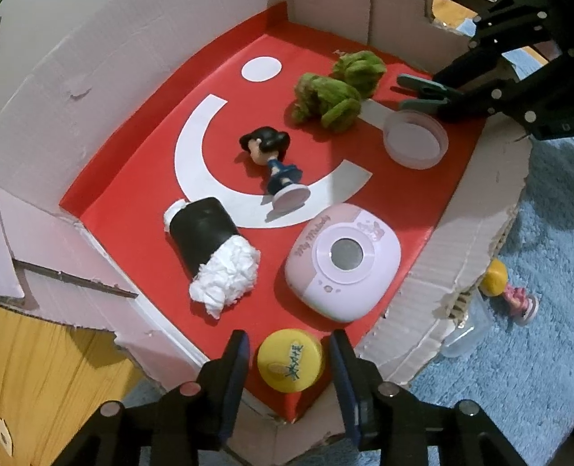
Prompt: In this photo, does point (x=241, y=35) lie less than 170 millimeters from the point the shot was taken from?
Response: No.

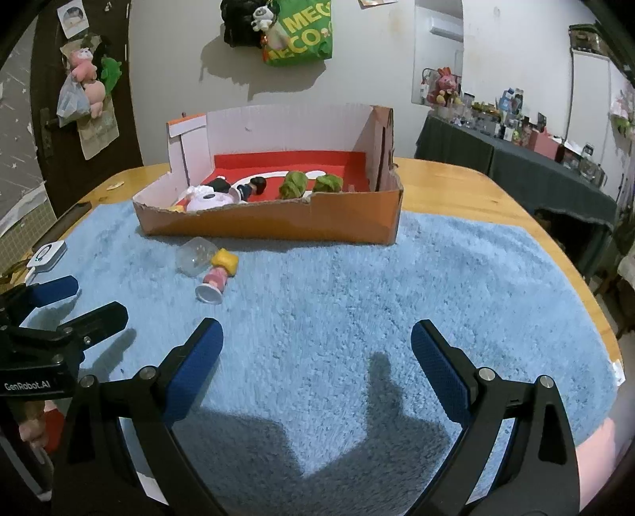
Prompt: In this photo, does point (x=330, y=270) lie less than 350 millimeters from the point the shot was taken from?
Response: Yes.

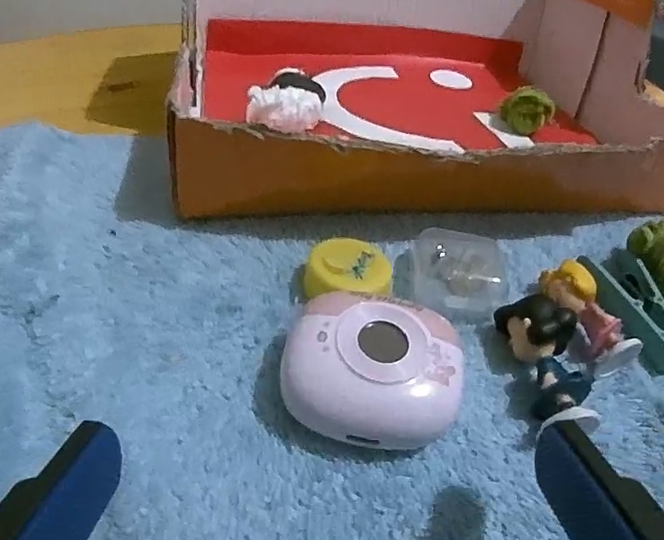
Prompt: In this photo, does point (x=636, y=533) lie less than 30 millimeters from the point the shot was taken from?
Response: No.

